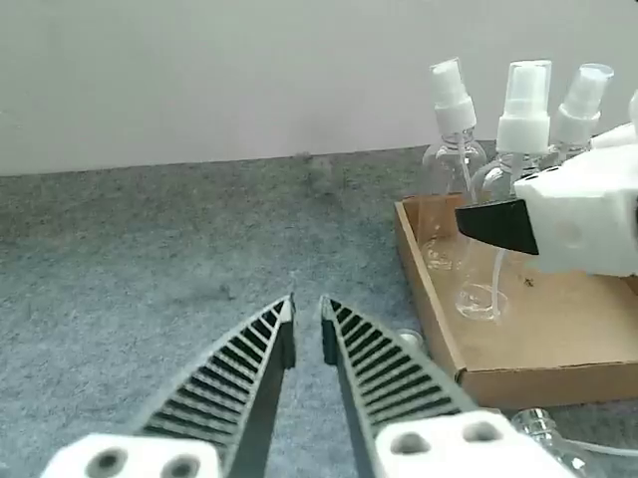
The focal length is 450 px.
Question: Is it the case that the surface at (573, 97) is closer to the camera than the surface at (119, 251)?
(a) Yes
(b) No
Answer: (a)

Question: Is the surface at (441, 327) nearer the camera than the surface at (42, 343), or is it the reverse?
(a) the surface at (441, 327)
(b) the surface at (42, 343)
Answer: (a)

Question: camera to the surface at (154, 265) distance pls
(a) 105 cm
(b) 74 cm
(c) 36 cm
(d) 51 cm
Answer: (c)

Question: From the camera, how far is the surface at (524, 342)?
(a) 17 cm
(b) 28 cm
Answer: (b)

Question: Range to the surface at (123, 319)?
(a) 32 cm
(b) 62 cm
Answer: (a)

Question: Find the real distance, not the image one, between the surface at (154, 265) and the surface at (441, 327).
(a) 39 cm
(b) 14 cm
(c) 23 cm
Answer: (c)

